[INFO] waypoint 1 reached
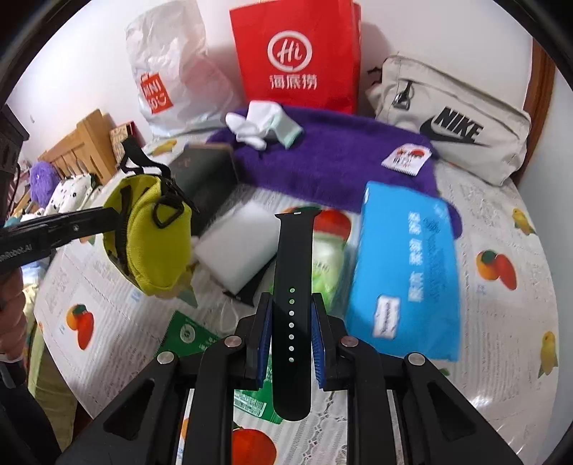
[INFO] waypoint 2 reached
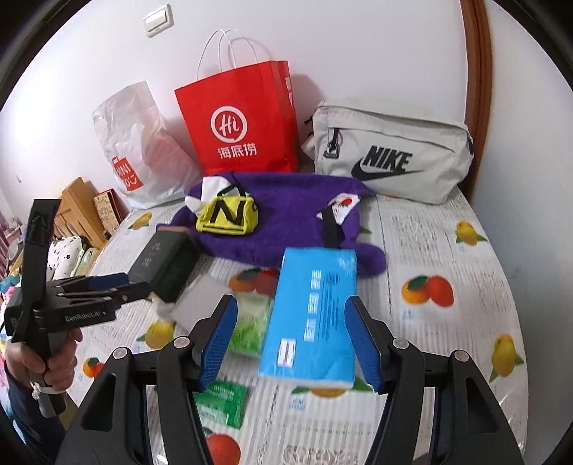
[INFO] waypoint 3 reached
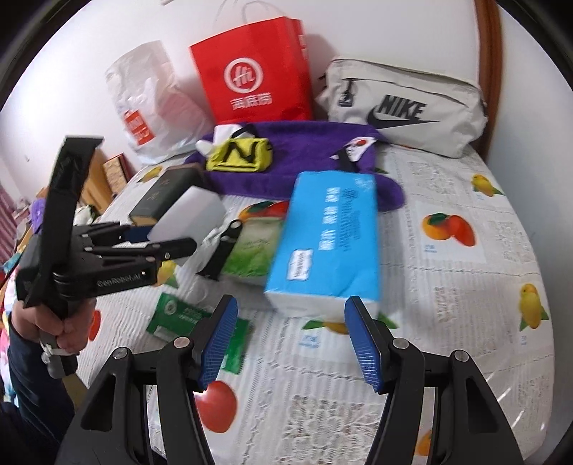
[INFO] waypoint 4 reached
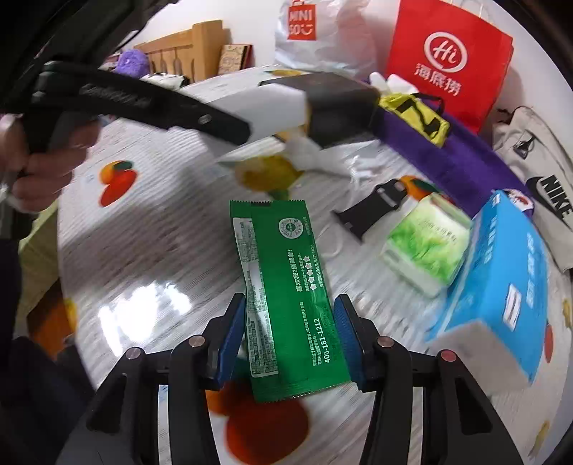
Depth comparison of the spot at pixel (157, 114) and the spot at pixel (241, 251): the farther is the spot at pixel (241, 251).
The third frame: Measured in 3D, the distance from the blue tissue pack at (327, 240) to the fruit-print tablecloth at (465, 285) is 167 millimeters.
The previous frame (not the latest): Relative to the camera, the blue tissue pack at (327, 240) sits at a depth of 178 millimeters.
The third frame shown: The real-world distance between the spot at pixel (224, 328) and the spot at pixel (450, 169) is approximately 424 millimeters.
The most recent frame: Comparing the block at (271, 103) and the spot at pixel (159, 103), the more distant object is the block at (271, 103).
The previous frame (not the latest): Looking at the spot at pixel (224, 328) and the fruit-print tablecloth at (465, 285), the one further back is the fruit-print tablecloth at (465, 285).
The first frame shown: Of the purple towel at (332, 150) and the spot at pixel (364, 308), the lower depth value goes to the spot at pixel (364, 308).
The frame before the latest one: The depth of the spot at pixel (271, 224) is 241 millimeters.
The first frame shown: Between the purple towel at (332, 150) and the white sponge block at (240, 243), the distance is 225 millimeters.
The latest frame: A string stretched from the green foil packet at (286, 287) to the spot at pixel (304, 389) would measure 61 millimeters.
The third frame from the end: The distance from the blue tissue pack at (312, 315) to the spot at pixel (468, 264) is 277 millimeters.
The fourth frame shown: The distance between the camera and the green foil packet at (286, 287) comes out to 128 millimeters.
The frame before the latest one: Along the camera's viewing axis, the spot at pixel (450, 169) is 308 millimeters out.
